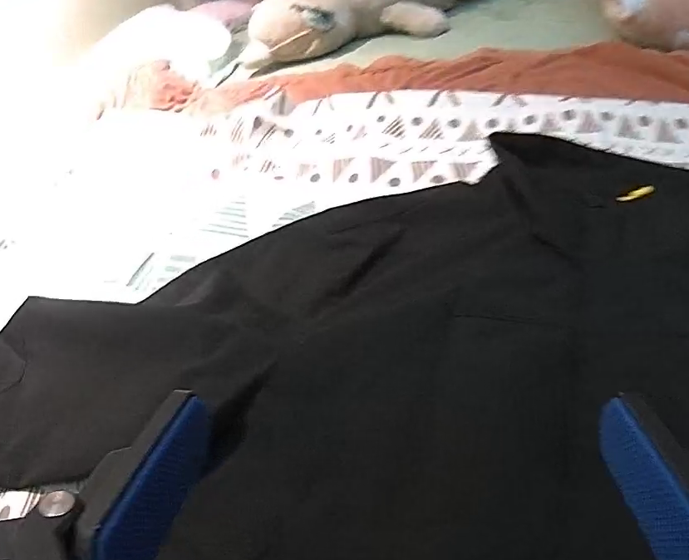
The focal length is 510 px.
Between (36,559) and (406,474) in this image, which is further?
(406,474)

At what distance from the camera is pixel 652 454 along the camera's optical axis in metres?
0.08

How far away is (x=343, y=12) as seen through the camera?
85.3 cm

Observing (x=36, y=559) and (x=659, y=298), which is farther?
(x=659, y=298)

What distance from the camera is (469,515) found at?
0.20m

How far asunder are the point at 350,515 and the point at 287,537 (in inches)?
1.21

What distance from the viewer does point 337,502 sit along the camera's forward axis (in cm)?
22.1

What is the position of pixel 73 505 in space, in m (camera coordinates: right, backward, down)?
(-0.045, -0.070, 0.037)

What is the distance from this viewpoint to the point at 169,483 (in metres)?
0.09

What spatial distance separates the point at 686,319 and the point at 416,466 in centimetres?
18.1

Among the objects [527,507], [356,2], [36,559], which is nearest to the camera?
[36,559]

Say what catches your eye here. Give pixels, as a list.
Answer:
- large black jacket (495, 360)

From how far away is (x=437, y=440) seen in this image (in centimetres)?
23.2

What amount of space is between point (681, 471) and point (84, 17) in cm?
133.2

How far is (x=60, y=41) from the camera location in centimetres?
95.1

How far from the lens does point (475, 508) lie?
7.95 inches

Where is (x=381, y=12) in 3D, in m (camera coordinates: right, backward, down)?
(0.059, -0.878, -0.501)

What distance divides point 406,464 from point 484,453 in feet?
0.12
